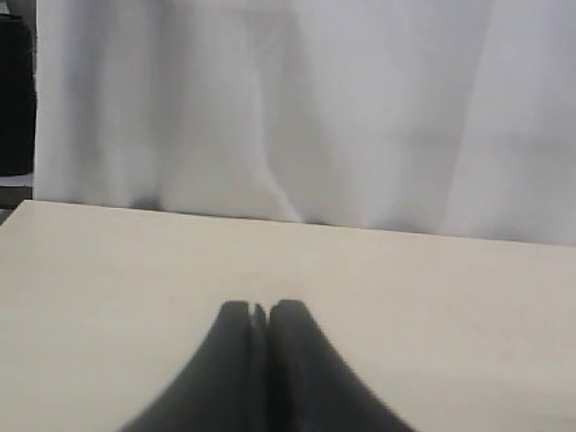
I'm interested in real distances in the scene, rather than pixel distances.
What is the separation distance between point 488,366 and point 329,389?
45.6 cm

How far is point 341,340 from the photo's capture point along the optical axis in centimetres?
51.9

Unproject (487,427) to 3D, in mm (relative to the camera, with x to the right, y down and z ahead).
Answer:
(131, 139, 446)

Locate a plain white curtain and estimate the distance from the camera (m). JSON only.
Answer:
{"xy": [382, 72], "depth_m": 0.645}

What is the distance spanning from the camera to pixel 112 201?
0.704 meters

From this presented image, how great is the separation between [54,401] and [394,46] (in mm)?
430

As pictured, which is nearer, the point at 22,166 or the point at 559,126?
the point at 559,126

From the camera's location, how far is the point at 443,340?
1.749 feet

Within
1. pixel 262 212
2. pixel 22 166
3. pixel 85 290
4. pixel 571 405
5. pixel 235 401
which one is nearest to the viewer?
pixel 235 401

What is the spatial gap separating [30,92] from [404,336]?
0.533m

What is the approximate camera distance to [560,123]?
2.219 feet

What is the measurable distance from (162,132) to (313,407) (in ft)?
2.002

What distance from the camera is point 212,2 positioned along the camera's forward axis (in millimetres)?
610

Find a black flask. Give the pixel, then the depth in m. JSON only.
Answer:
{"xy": [2, 91], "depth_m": 0.765}

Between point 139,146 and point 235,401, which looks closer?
point 235,401

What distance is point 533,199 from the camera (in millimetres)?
711

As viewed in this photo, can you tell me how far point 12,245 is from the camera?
61.1 centimetres

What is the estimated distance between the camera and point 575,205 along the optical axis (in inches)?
28.24

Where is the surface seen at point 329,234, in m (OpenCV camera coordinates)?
(0.044, 0.019, 0.698)
